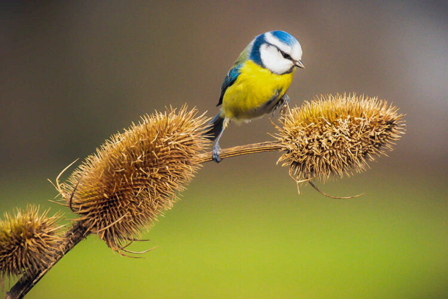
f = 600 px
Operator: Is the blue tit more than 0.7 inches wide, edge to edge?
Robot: Yes.
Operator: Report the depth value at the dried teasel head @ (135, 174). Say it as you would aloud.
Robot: Eleven inches.
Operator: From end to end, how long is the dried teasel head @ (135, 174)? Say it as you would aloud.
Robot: Three inches.
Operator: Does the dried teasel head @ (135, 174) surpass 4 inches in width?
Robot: No.
